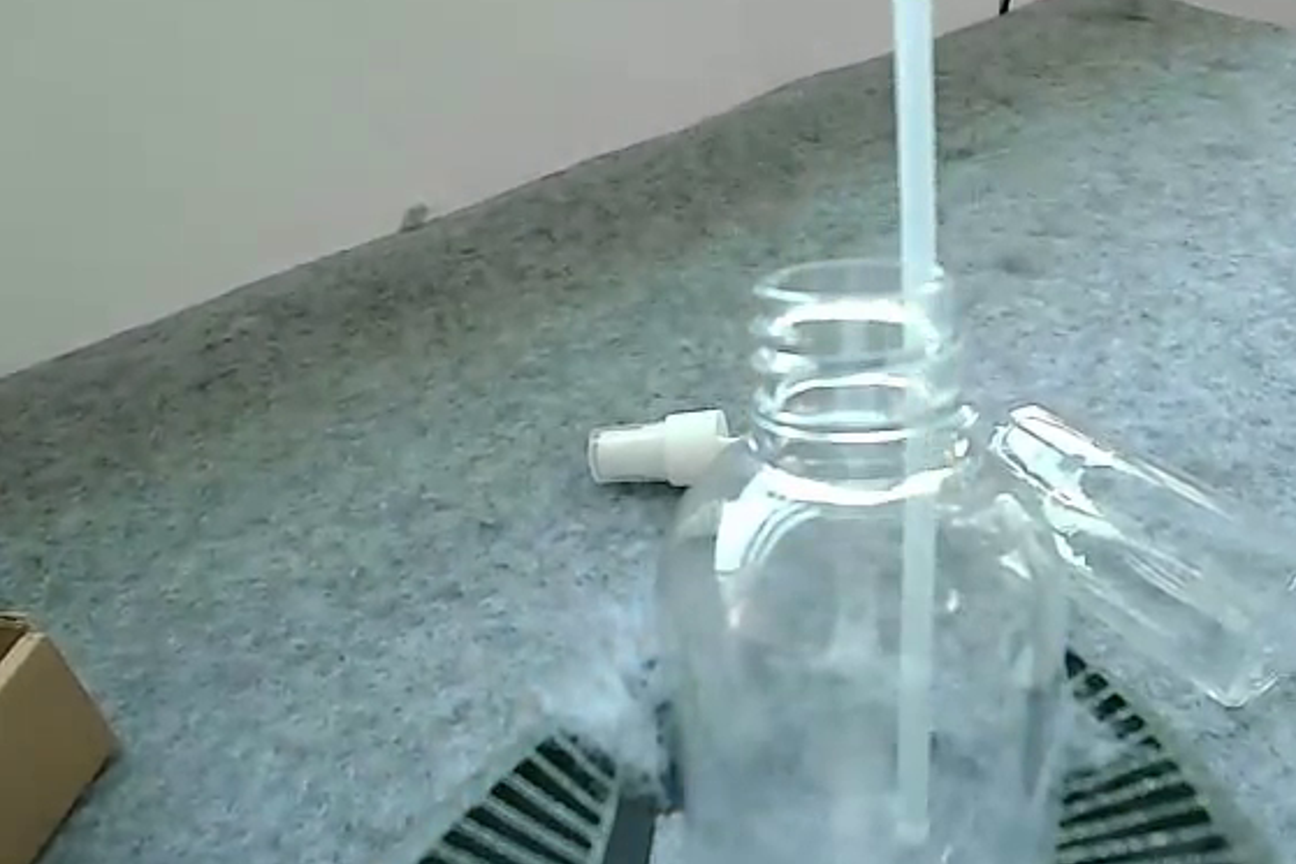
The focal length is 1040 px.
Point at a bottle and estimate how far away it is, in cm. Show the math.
Location: (865, 596)
Edges: (675, 668), (1060, 668)
Size in pixels = 1060 − 675 = 385 px
Real size ≈ 4.0 cm
Depth = focal length × real size / size in pixels = 1040 × 4.0 / 385 = 10.8 cm
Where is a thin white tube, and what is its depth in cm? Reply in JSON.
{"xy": [921, 589], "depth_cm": 10.3}
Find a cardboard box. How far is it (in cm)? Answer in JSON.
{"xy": [56, 742], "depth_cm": 24.4}
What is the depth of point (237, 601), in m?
0.301
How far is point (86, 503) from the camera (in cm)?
34.1
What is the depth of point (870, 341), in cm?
10.5
